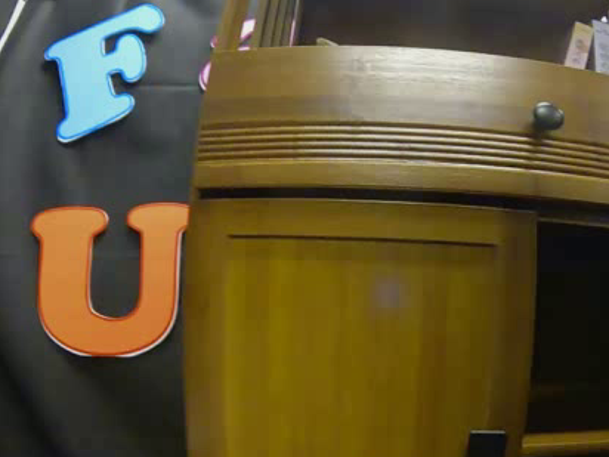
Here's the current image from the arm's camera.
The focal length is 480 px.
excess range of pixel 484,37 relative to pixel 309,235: 41.5 cm
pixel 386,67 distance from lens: 35.7 cm
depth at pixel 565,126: 33.0 cm
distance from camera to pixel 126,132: 81.7 cm
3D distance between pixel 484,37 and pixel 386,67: 53.2 cm
